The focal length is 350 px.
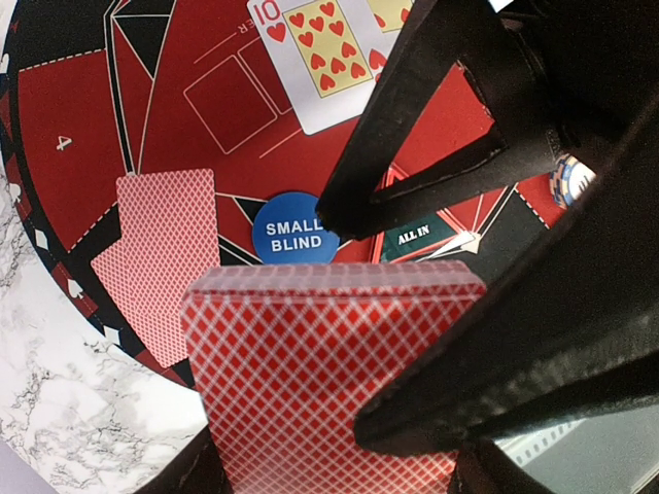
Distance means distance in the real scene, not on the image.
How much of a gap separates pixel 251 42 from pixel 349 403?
18.2 centimetres

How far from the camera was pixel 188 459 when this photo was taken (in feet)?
0.219

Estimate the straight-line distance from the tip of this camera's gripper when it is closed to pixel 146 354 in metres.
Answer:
0.176

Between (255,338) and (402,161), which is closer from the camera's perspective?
(255,338)

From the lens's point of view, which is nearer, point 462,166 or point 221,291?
point 221,291

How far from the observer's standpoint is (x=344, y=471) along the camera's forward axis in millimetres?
75

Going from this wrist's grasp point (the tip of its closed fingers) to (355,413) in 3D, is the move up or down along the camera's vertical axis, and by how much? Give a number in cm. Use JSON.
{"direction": "up", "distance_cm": 1.9}

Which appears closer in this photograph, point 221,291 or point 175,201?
point 221,291

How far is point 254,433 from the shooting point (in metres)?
0.072

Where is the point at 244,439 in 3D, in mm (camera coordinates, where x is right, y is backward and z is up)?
(-22, -73, -44)

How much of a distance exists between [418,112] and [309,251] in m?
0.123

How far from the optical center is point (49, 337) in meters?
0.202

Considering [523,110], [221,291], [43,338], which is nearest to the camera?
[221,291]

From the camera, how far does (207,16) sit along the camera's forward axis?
15.6cm

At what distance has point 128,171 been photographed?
17.6 cm

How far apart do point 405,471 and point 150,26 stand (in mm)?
240

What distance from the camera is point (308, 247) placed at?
0.194m

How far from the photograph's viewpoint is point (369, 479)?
0.076 m

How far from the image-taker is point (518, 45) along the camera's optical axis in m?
0.072

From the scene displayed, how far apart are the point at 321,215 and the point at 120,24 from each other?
18.7 cm

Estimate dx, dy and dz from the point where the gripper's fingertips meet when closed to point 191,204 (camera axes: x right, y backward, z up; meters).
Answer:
(-0.083, -0.092, 0.081)

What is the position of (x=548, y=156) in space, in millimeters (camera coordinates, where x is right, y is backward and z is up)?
(68, -94, 31)

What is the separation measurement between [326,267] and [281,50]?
0.148m

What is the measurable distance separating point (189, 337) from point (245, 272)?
18 millimetres

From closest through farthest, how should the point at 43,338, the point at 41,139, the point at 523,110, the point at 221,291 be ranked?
the point at 221,291 → the point at 523,110 → the point at 41,139 → the point at 43,338

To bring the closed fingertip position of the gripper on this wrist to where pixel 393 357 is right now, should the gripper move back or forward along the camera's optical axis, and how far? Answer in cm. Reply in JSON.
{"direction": "back", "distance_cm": 2.8}

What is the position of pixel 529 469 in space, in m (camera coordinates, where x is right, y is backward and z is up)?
(0.212, -0.289, -0.236)
